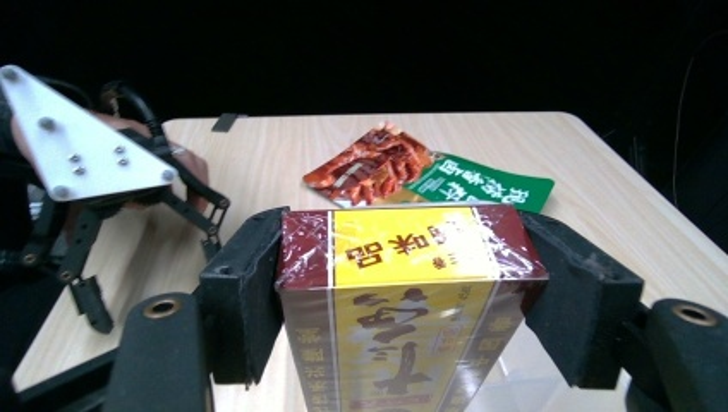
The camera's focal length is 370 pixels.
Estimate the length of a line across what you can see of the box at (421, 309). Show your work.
Real span ≈ 5.3 cm
Edge pixels: (284, 313), (528, 306)
Span in the image = √((528 - 284)² + (313 - 306)²) = 244 px
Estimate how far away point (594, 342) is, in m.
0.07
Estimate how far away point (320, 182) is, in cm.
40.9
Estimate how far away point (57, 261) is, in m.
0.25
